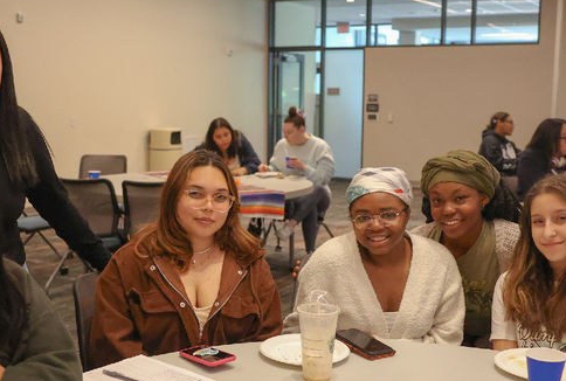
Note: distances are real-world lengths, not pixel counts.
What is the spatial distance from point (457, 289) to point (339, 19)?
35.1 ft

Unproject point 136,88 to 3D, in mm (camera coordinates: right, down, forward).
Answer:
(-2038, -1421, 9917)

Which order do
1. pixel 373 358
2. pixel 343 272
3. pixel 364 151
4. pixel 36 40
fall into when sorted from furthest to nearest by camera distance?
pixel 364 151 → pixel 36 40 → pixel 343 272 → pixel 373 358

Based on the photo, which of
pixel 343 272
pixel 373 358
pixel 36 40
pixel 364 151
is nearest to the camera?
pixel 373 358

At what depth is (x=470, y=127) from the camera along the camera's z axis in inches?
461

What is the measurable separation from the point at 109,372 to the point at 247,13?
11012 mm

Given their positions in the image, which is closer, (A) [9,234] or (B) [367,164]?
(A) [9,234]

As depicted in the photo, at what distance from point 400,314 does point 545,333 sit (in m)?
0.41

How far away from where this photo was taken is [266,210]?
17.6 ft

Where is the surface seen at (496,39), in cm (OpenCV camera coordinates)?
(327, -234, 1146)

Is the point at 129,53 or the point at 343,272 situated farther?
the point at 129,53

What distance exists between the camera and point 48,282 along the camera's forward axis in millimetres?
5386

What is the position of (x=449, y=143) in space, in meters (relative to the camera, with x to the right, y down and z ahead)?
(2.64, -0.76, 11.88)

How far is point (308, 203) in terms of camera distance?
640 cm

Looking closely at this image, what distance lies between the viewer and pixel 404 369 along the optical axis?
1905 millimetres

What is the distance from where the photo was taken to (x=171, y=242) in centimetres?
232

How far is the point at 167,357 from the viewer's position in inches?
76.4

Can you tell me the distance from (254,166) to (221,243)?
15.0ft

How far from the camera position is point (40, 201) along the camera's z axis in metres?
2.34

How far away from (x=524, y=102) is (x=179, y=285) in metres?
10.0

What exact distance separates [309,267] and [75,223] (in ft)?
2.60

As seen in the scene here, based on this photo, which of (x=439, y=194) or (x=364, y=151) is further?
(x=364, y=151)

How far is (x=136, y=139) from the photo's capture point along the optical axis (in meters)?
10.0
